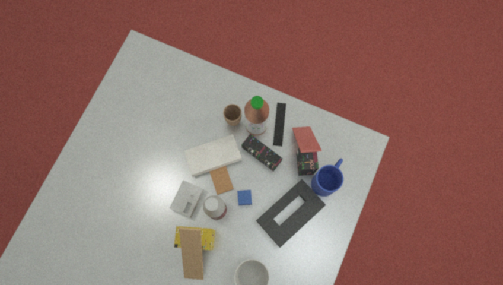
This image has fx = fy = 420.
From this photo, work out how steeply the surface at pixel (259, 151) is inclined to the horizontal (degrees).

0

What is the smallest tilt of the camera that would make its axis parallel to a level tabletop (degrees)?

76

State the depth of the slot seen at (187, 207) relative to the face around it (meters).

0.01

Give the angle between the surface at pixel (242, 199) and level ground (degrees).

0

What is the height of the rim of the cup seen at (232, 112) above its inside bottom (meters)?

0.06

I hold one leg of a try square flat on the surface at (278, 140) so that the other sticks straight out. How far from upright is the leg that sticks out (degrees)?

0

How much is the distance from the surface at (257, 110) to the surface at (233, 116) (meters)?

0.17

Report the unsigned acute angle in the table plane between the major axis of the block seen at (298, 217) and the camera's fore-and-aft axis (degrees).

49

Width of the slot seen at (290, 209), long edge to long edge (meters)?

0.02

